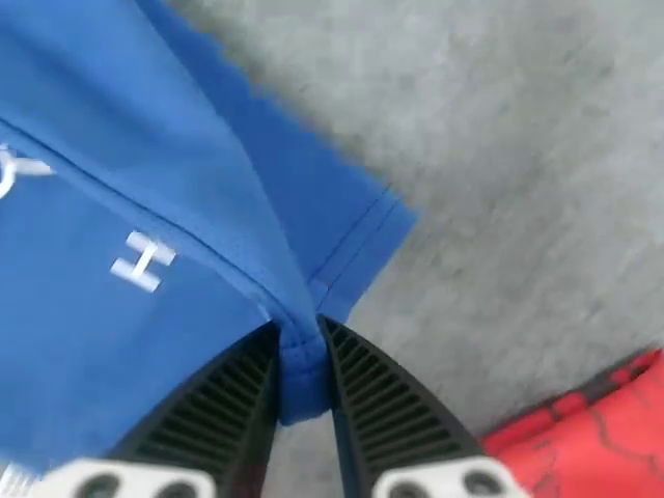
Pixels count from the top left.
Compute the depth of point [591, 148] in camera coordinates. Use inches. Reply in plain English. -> From the viewpoint of this photo, point [591, 148] is 8.9 inches away.
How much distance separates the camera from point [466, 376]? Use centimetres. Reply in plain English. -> Point [466, 376] lies at roughly 23.1 centimetres from the camera.
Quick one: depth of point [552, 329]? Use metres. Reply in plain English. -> The distance between the lens and point [552, 329] is 0.236 metres.
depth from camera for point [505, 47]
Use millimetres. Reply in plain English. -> The depth of point [505, 47] is 210 millimetres.
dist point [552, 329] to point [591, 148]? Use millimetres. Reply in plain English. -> The estimated distance from point [591, 148] to point [552, 329] is 90 millimetres.
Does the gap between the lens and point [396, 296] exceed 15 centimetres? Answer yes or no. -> yes
